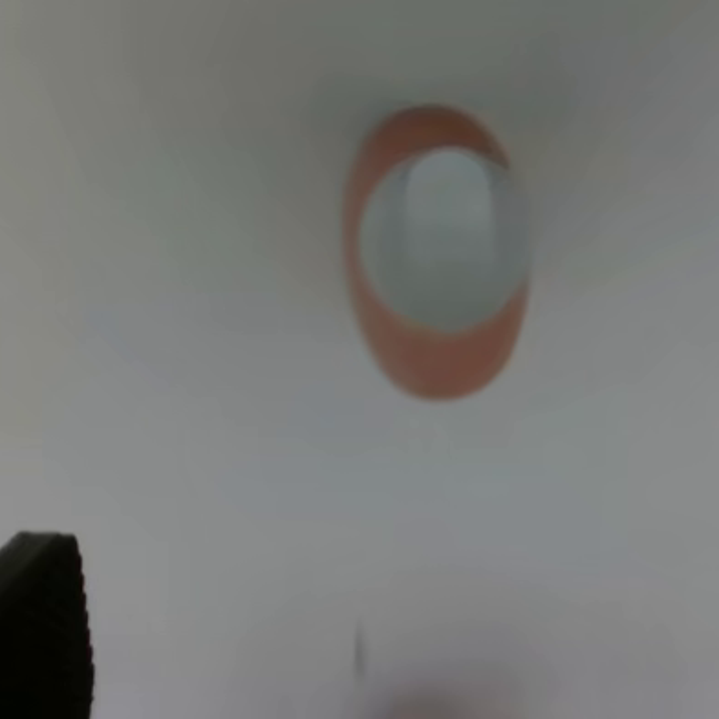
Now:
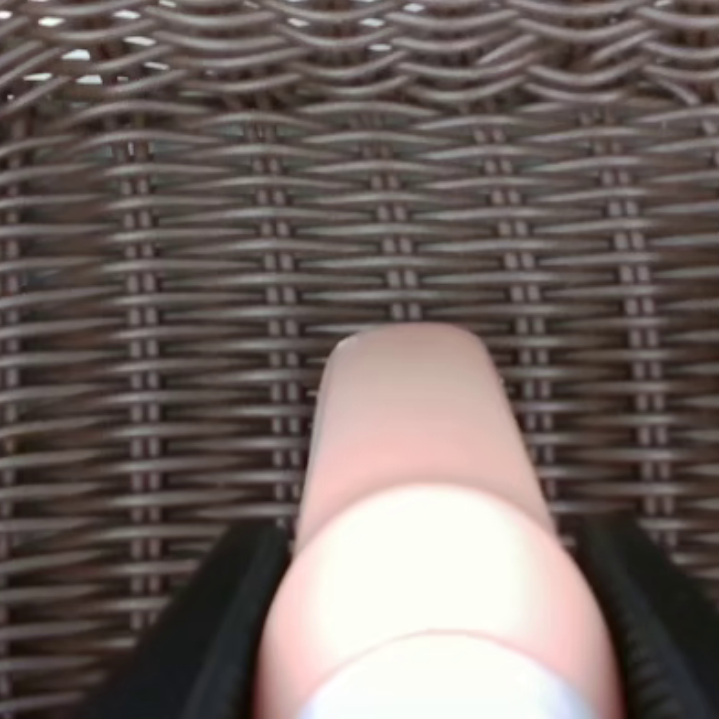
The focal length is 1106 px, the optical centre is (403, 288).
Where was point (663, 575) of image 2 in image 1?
on the gripper
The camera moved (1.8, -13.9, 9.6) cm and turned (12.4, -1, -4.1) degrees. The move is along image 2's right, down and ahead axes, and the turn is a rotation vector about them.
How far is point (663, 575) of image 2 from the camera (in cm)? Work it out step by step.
Same point in image 1: it moves with the camera, so can't triangulate
Depth by eye ≈ 10.4 cm
